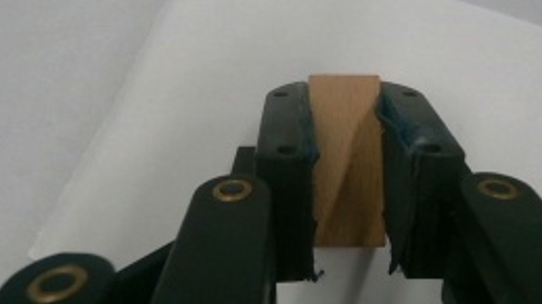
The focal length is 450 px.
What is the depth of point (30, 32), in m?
0.124
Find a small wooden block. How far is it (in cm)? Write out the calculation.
Pixel: (348, 160)
Edges: (343, 75), (349, 245)
Apparent size = √((349 - 343)² + (245 - 75)²) = 170 px
Real size ≈ 3.8 cm
Distance = focal length · real size / apparent size = 450 · 3.8 / 170 = 10.1 cm
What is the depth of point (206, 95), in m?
0.118
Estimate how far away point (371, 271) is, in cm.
10.8
